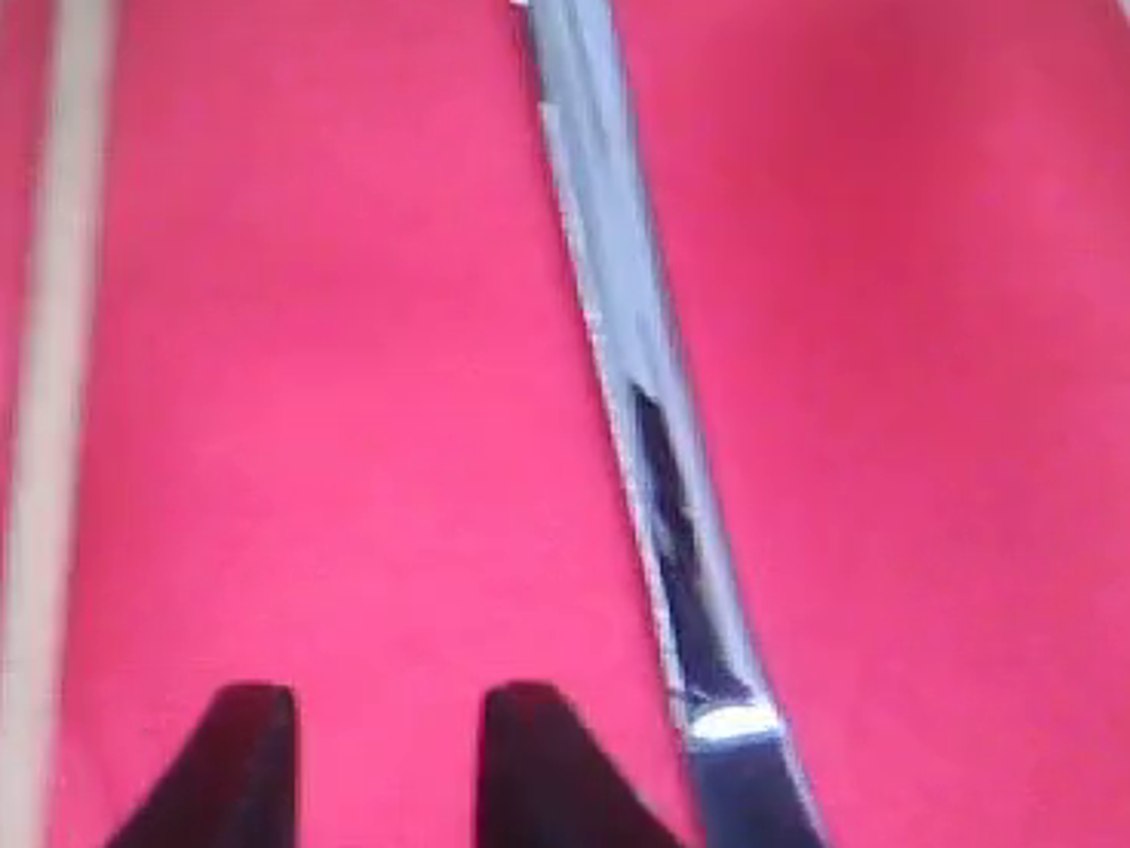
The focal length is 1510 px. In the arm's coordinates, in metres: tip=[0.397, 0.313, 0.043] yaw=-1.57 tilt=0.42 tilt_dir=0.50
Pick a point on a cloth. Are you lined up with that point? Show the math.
Cloth: pixel (1045, 477)
Where the gripper would land: (484, 670)
Offset right in the picture ≈ 0.060 m
Offset up in the picture ≈ 0.024 m
Picture right, in the arm's axes = (cos(yaw), sin(yaw)) = (cos(-1.57), sin(-1.57)) = (0.001, -1.000)
Picture up, in the arm's axes = (-sin(yaw), cos(yaw)) = (1.000, 0.001)
Move = offset right * picture right + offset up * picture up = 0.060 * (0.001, -1.000) + 0.024 * (1.000, 0.001) = (0.024, -0.060) m
Goal = tip + move = (0.397, 0.313) + (0.024, -0.060) = (0.421, 0.253) m
Length of the move = sqrt(0.024^2 + (-0.060)^2) = 0.065 m
Lined up (within 0.02 m)? 0.065 >= 0.02, so no
